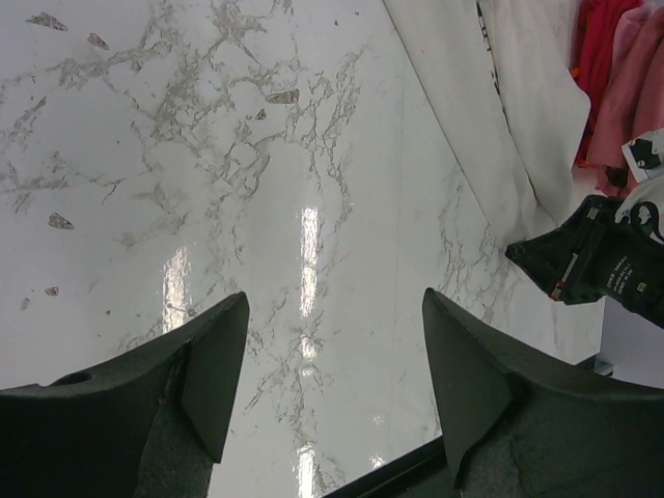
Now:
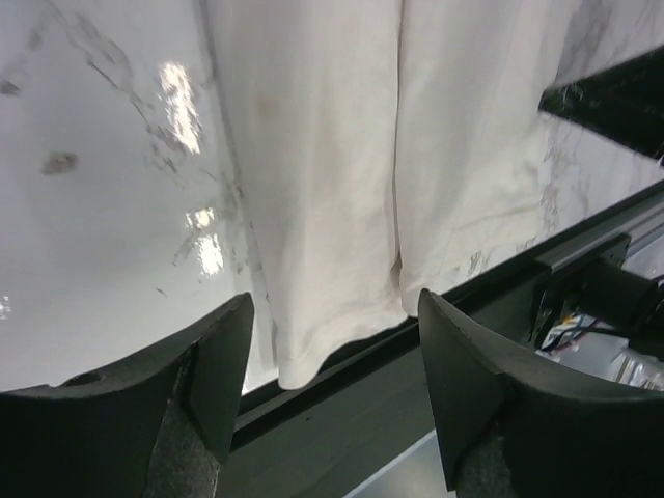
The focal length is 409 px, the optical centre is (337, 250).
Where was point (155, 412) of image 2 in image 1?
on the gripper
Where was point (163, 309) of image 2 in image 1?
[231, 445]
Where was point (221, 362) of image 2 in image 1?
on the gripper
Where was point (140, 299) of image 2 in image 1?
hidden
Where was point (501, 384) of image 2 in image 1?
on the gripper
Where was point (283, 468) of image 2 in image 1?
out of view
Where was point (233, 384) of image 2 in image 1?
on the gripper
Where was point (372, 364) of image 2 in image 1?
out of view
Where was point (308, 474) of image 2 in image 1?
out of view
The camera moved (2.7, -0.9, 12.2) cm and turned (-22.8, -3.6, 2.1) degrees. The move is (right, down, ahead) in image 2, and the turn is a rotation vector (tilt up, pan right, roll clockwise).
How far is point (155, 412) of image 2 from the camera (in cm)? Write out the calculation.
Same point in image 1: it moves with the camera, so can't triangulate
Estimated depth ≈ 7.1 cm
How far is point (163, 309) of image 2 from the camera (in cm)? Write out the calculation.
Same point in image 1: (231, 445)
Lens distortion: small
With the camera's turn undone = (231, 445) rotated by (22.8, 3.6, -2.1) degrees = (271, 271)
Parallax in x = 271 − 163 = 108 px
Pixels from centre = 271 − 337 = -66 px
Depth = (focal length × move right − pixels from centre × move ahead) / parallax = (409 × 2.7 − (-66) × 12.2) / 108 = (1104.3 − (-805.2)) / 108 = 1909.5 / 108 = 17.7 cm
